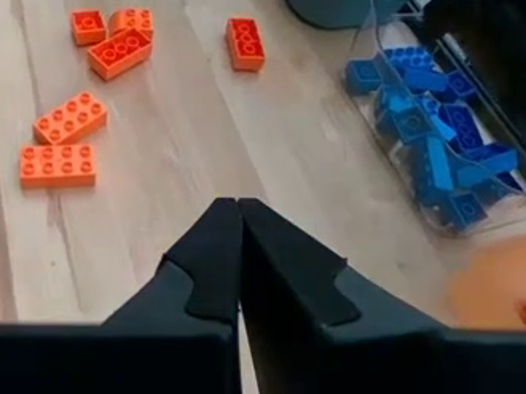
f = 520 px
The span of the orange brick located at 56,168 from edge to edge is 3.6 cm.
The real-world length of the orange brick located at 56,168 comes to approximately 6.3 cm.
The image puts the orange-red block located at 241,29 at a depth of 59.5 cm.
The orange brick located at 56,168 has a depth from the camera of 44.8 cm.
